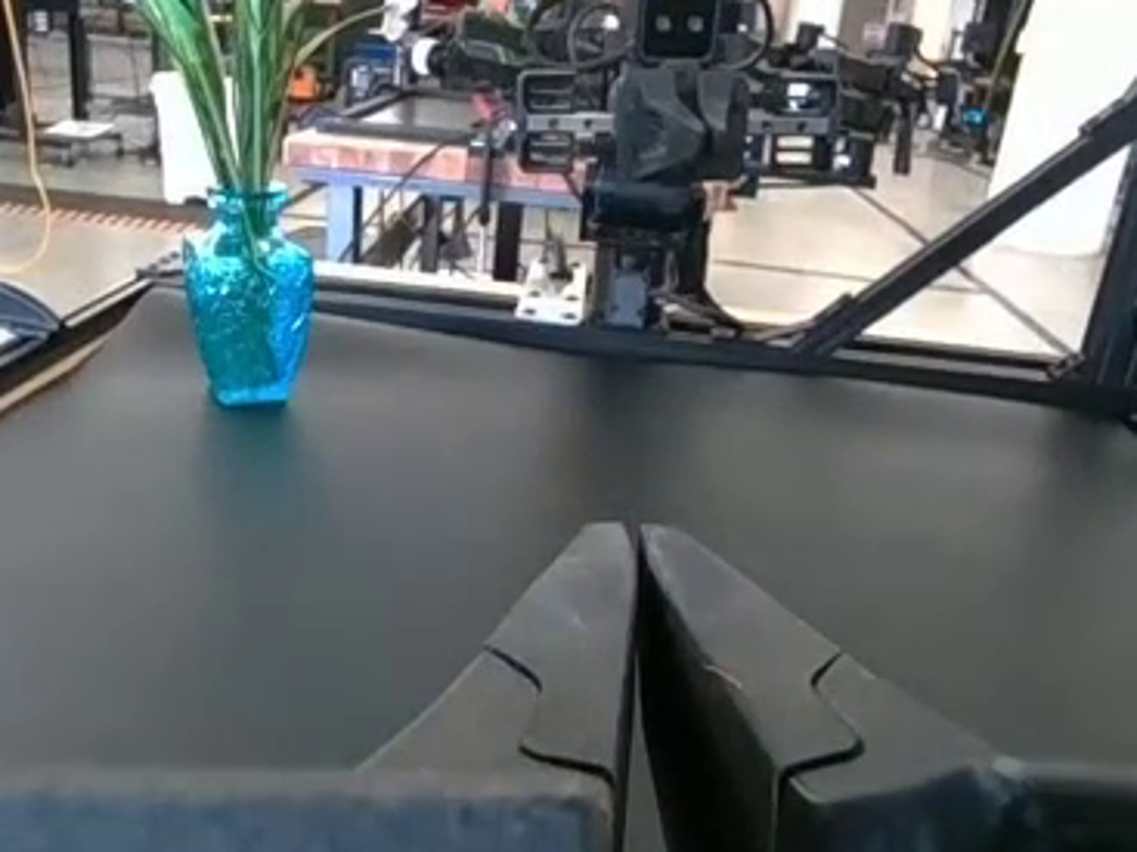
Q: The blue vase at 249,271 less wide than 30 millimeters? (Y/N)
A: N
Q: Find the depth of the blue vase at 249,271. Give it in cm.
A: 57.6
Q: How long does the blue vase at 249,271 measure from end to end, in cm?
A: 12.4
